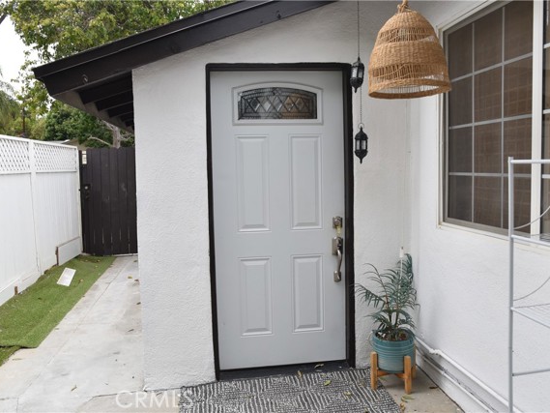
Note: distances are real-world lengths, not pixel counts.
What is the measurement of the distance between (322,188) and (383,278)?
2.80 feet

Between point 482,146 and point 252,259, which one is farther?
point 252,259

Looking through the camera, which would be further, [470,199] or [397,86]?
[470,199]

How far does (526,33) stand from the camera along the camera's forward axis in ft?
8.15

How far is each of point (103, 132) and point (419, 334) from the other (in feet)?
55.4

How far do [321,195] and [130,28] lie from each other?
9.09 meters

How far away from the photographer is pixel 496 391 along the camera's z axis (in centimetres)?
275

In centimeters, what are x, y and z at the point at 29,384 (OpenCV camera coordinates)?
(-185, 134, 368)

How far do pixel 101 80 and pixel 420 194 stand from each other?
2.41m

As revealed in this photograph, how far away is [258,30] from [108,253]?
6385 mm

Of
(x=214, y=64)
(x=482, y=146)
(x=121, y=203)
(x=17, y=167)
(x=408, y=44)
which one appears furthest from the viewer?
(x=121, y=203)

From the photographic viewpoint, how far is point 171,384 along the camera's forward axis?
3593 millimetres

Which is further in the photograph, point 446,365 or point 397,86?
point 446,365

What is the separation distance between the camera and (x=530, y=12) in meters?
2.44

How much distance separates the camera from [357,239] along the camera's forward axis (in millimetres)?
3716

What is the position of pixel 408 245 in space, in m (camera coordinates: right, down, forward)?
(1.05, 0.30, 3.77)

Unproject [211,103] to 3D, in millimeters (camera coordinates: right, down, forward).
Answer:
(-471, -759, 3593)

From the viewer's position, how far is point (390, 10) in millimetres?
3624

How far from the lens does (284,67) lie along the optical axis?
3593 millimetres

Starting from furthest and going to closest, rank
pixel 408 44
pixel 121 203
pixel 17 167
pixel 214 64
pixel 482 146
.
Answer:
pixel 121 203 → pixel 17 167 → pixel 214 64 → pixel 482 146 → pixel 408 44

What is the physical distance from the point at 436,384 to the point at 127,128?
5.47m

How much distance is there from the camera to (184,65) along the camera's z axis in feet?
11.4

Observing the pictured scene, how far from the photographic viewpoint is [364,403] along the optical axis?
321 centimetres
